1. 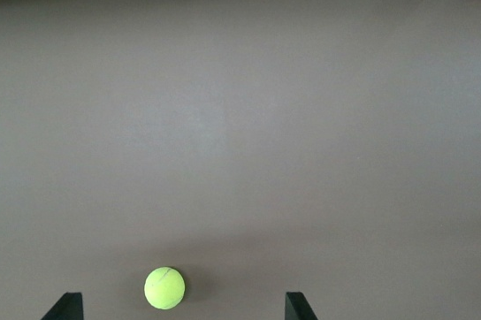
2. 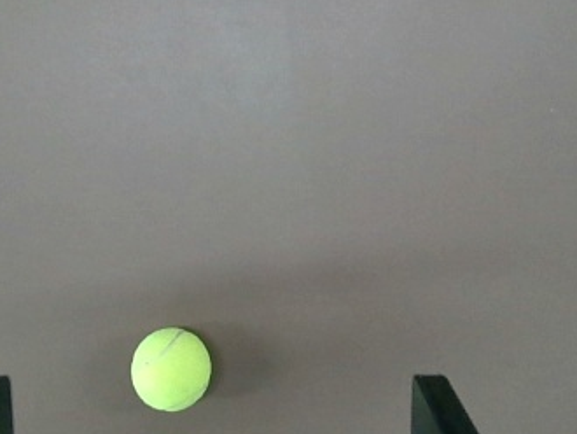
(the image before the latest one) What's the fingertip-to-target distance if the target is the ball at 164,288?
0.410 m
